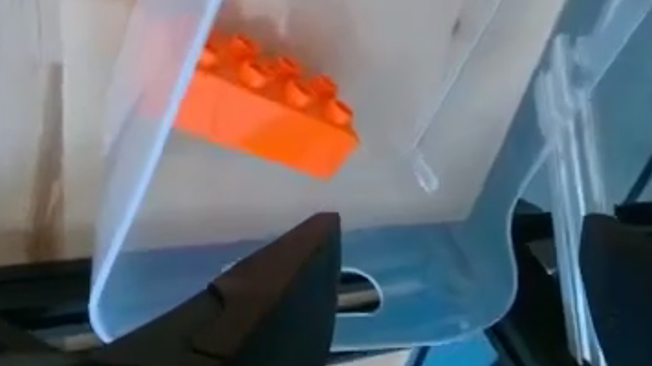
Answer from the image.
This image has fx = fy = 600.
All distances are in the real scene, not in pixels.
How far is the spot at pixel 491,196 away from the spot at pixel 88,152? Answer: 178 millimeters
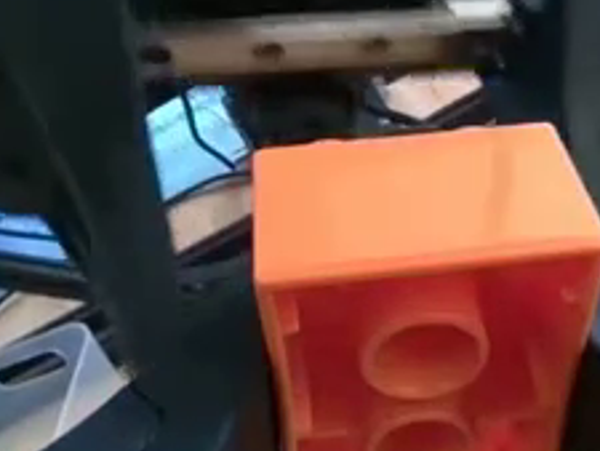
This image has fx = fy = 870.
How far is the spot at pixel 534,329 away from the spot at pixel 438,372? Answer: 11 millimeters
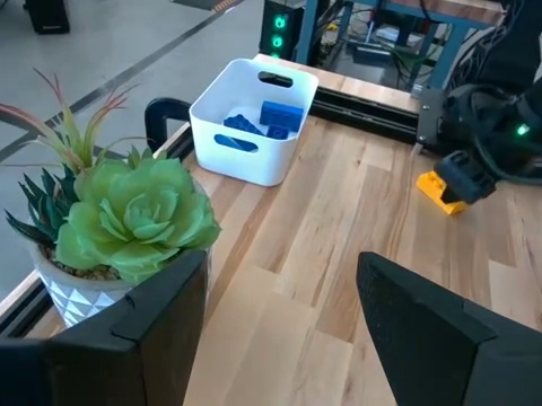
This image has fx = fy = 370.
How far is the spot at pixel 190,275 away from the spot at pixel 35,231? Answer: 199 millimeters
